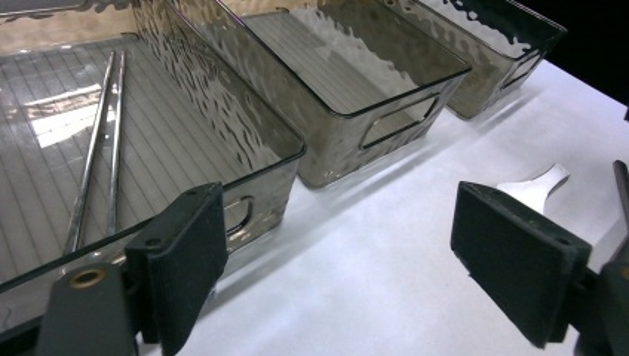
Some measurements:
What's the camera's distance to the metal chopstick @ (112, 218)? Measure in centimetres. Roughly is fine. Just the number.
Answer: 20
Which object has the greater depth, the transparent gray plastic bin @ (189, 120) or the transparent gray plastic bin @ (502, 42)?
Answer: transparent gray plastic bin @ (502, 42)
